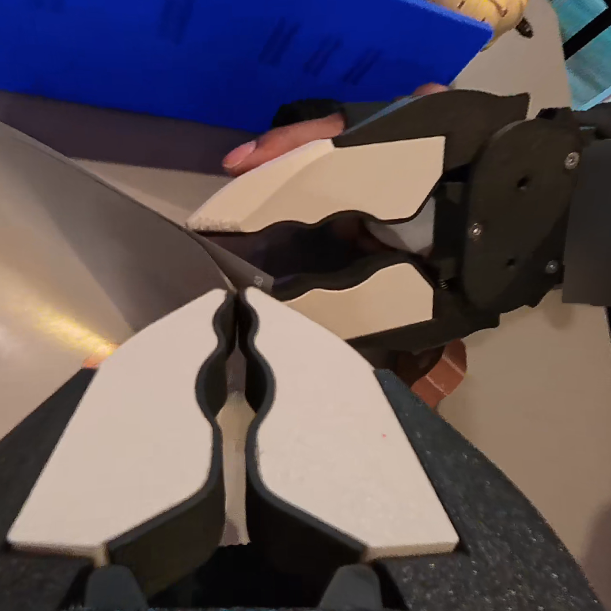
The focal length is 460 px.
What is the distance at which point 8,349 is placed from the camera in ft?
0.53

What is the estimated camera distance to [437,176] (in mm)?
176

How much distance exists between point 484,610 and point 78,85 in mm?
237

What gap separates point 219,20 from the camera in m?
0.19

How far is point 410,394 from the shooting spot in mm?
92

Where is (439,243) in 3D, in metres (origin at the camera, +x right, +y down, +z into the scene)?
(0.051, -0.024, 0.198)

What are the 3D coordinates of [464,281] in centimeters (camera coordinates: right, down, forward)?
(5.9, -0.8, 19.2)

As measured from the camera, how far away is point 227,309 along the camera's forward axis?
11.5 centimetres

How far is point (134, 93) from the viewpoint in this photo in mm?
217

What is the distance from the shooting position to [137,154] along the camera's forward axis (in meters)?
0.23

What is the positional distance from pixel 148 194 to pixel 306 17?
101 millimetres

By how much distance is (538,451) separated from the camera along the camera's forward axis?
0.31 metres

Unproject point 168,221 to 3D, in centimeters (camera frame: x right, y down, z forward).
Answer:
(-4.9, -2.9, 15.7)

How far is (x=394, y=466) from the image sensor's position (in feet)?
0.25
